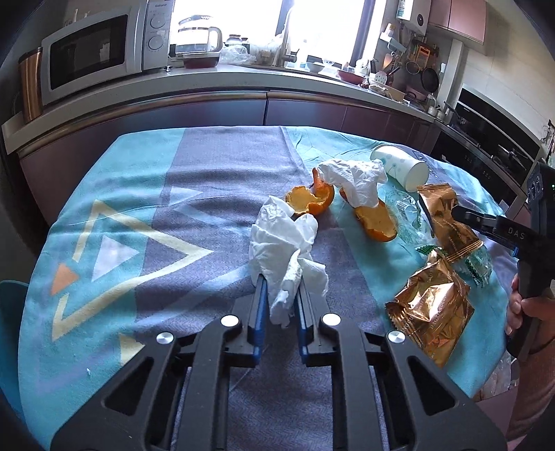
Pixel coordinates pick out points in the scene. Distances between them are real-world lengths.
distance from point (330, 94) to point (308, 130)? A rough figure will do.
Approx. 40 centimetres

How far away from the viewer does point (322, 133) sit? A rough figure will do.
Approx. 35 centimetres

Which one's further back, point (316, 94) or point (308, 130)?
Point (316, 94)

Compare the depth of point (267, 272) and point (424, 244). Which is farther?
Point (424, 244)

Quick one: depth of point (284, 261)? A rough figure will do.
Approx. 12 centimetres

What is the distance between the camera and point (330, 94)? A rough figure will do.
Approx. 61 centimetres

